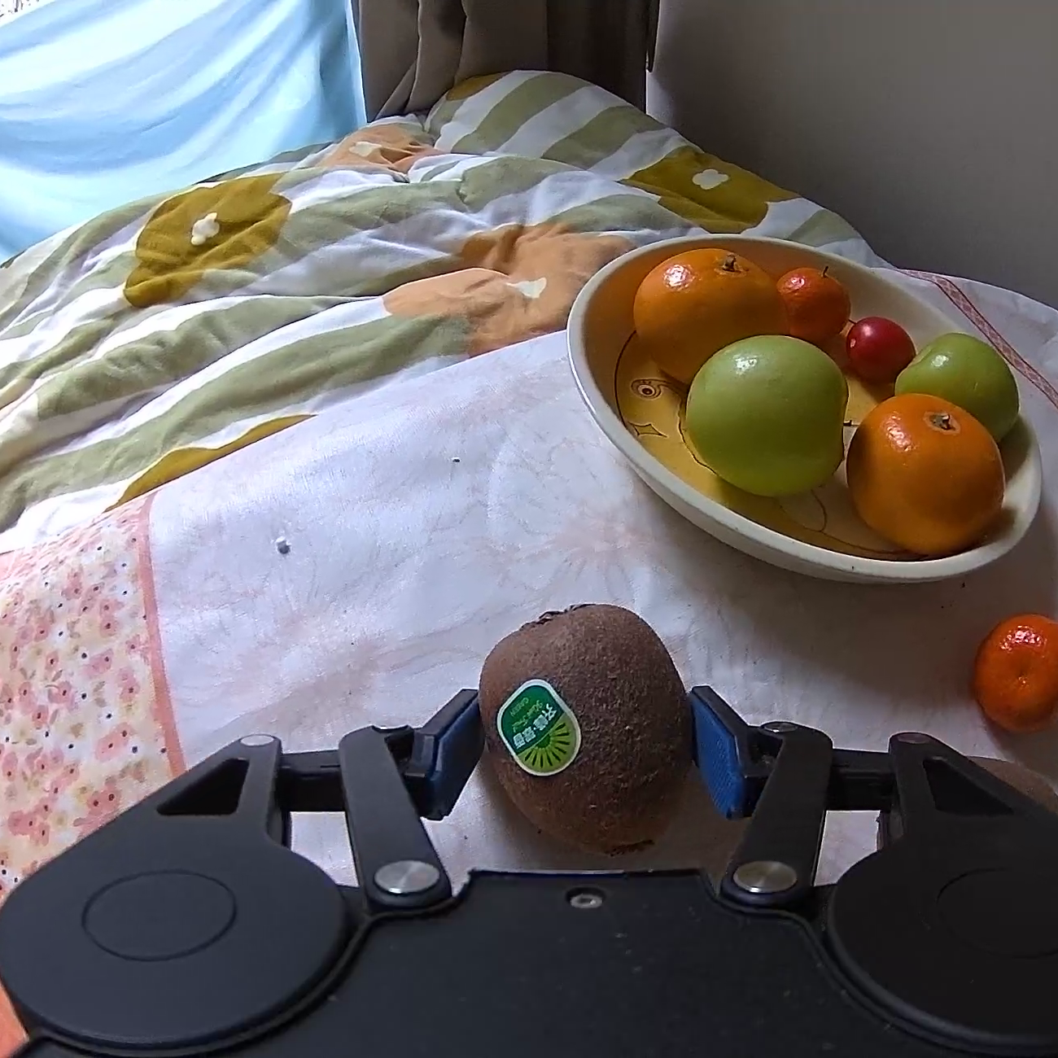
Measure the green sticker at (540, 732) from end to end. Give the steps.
Real size ≈ 1.9 cm
Edge pixels: (512, 694), (566, 767)
Size in the image = √((566 − 512)² + (767 − 694)²) = 91 px
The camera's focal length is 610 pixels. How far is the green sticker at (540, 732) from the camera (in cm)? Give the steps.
Distance = focal length × real size / size in the image = 610 × 1.9 / 91 = 12.7 cm
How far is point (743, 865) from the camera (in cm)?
6.3
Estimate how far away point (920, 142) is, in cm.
63.4
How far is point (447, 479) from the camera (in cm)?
21.2
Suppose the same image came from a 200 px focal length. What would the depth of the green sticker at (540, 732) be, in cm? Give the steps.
Distance = focal length × real size / size in the image = 200 × 1.9 / 91 = 4.2 cm
